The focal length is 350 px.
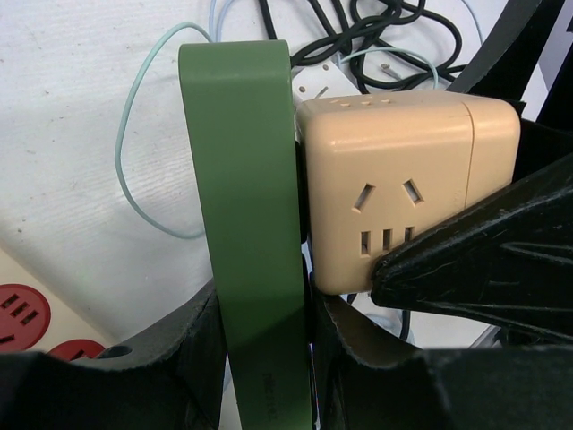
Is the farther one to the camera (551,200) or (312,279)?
(312,279)

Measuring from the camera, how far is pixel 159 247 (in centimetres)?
24.7

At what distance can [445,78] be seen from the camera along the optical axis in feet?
1.367

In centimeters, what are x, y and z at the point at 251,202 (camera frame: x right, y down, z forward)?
(-1.2, -0.5, 9.9)

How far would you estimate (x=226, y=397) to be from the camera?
0.257 m

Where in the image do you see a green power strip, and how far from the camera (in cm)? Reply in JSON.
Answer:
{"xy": [242, 179], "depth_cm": 9.6}

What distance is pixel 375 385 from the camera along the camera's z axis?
0.152ft

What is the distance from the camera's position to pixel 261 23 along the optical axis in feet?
1.015

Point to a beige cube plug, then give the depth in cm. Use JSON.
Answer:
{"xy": [394, 179], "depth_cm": 9.2}

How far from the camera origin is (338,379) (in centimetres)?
6.8

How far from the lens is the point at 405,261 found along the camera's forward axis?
0.093 m

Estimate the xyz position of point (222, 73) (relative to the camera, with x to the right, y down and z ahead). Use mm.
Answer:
(-17, -36, 85)

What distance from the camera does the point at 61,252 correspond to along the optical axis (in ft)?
0.714

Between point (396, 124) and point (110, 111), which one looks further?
point (110, 111)

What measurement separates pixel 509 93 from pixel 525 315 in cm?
9.5

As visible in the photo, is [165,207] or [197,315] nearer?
[197,315]

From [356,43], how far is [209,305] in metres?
0.340

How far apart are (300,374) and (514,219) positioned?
0.087 m
